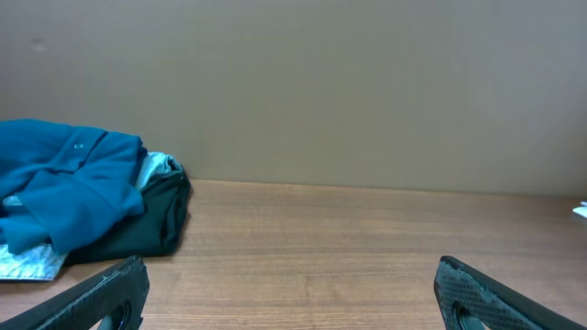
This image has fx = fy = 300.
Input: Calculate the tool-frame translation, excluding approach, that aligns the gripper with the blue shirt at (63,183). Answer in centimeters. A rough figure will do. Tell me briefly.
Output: It's 30 centimeters left and 12 centimeters down.
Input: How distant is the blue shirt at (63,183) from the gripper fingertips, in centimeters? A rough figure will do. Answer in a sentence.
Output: Measured from the fingertips, the blue shirt at (63,183) is 42 centimeters away.
